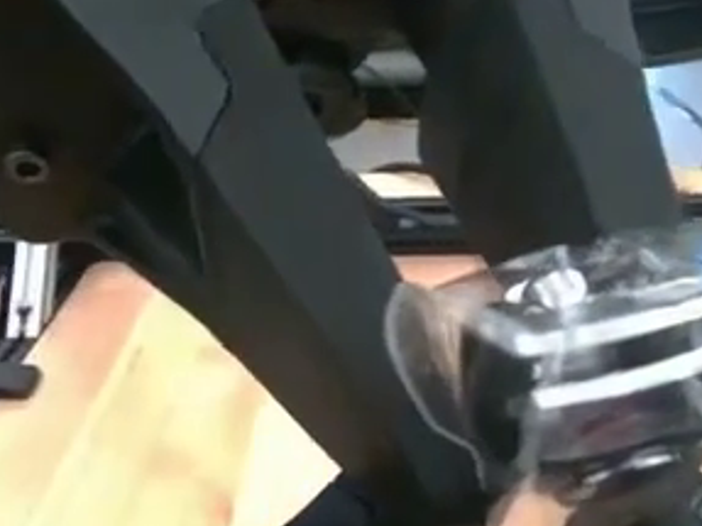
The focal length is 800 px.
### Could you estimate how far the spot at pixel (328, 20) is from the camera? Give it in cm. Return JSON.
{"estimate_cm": 12.0}

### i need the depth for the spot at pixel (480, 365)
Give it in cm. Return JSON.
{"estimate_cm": 6.4}

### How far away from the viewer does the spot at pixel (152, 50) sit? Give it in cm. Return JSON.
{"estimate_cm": 7.4}

